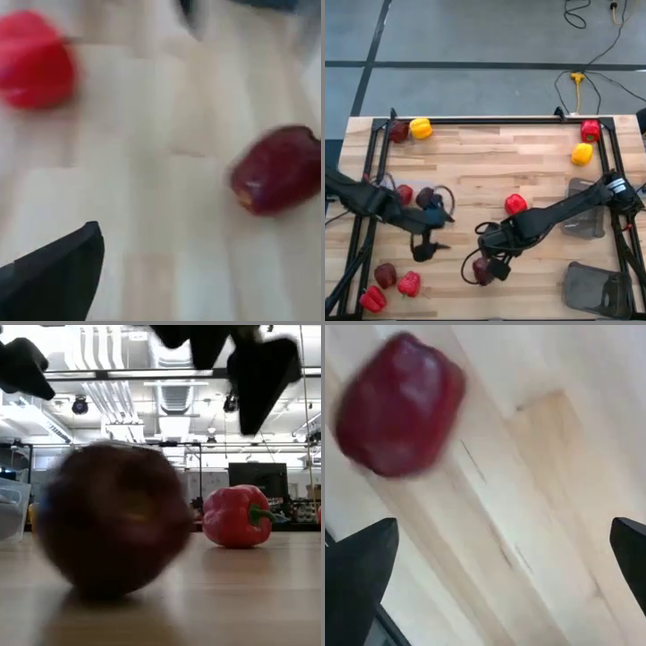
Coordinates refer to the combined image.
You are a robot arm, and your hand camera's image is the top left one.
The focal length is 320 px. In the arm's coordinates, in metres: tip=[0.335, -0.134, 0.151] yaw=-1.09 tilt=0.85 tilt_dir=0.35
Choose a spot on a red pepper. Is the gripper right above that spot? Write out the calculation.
Red pepper: at (21, 72)
Going straight down, the gripper lands at: (172, 301)
Error right in the image ≈ -0.136 m
Error up in the image ≈ 0.167 m
Image right, in the arm's axes = (cos(yaw), sin(yaw)) = (cos(-1.09), sin(-1.09)) = (0.462, -0.887)
Image up, in the arm's axes = (-sin(yaw), cos(yaw)) = (0.887, 0.462)
Move = error right · image right + error up · image up = -0.136 · (0.462, -0.887) + 0.167 · (0.887, 0.462) = (0.085, 0.198) m
Target = tip + move = (0.335, -0.134) + (0.085, 0.198) = (0.420, 0.064) m
Length of the move = √(0.085² + 0.198²) = 0.215 m
Lined up (within 0.02 m)? 0.215 ≥ 0.02, so no
